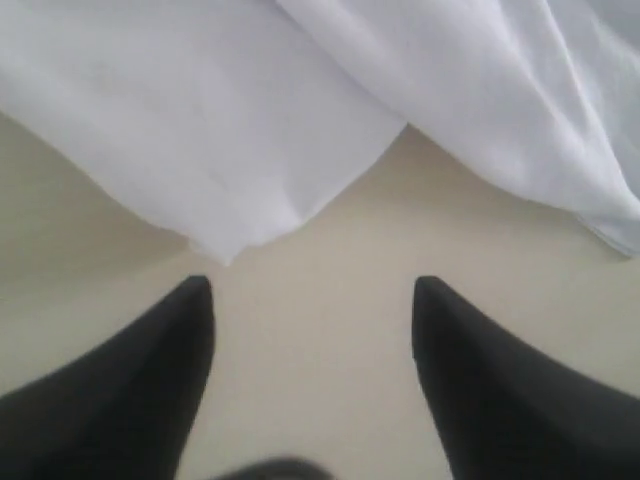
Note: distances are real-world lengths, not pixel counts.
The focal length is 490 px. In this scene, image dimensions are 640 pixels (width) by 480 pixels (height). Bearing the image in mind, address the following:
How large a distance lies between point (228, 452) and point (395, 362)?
0.080 metres

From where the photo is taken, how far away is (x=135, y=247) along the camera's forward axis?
0.532ft

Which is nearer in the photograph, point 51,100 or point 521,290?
point 51,100

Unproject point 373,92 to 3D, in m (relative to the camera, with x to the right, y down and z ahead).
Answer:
(0.021, -0.048, 0.187)

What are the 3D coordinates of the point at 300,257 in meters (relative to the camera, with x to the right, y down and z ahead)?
(-0.007, 0.015, 0.190)

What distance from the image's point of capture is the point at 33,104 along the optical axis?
14.1 cm

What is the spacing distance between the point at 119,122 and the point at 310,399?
130 mm

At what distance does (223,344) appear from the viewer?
180mm

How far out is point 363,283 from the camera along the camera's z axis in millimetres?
207

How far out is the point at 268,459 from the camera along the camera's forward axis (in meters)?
0.198

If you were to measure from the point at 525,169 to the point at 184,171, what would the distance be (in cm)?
14.4

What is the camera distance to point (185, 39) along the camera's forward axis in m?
0.157

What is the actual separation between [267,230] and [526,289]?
0.492ft

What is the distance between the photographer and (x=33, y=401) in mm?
71

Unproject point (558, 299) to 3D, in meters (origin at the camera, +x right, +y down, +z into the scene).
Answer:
(0.130, 0.044, 0.268)

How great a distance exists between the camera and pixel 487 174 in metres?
0.207

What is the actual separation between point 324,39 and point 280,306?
0.327 ft

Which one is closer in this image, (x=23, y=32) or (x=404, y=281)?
(x=23, y=32)

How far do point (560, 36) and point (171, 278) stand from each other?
0.634 ft

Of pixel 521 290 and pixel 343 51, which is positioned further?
pixel 521 290

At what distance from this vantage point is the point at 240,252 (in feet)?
0.585
